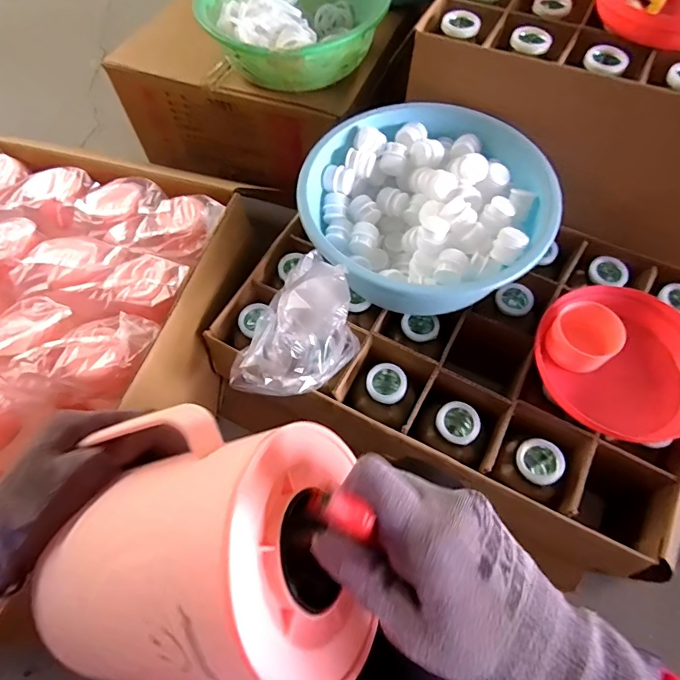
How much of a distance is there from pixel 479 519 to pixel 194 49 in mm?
1166

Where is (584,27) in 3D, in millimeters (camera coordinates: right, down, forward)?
(391, -499, 722)

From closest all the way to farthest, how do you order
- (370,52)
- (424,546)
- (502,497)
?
1. (424,546)
2. (502,497)
3. (370,52)

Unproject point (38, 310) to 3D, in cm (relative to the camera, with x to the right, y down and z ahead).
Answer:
(-43.9, -4.3, 65.8)

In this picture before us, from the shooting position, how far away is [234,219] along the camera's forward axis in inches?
29.80

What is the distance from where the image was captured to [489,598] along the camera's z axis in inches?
7.12

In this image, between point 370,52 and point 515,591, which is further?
point 370,52

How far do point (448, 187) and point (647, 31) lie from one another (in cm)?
41.1

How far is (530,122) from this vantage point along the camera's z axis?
76.4 cm

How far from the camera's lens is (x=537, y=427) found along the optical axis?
0.688 m

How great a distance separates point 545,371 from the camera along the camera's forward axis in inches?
25.78

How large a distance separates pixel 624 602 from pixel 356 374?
24.00 inches

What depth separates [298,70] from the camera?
0.786 meters

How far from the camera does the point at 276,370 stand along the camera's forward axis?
0.600m

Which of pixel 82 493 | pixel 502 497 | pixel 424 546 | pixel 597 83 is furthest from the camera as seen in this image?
pixel 597 83

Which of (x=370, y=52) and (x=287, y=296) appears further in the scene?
(x=370, y=52)

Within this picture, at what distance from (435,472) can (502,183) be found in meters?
0.437

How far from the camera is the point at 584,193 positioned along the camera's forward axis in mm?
786

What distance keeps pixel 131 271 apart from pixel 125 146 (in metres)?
0.827

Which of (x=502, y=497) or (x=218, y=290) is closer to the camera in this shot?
(x=502, y=497)

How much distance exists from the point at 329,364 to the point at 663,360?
1.609 ft

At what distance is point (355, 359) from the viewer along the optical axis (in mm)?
682

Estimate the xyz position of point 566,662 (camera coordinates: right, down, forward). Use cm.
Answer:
(9.1, 13.0, 18.1)
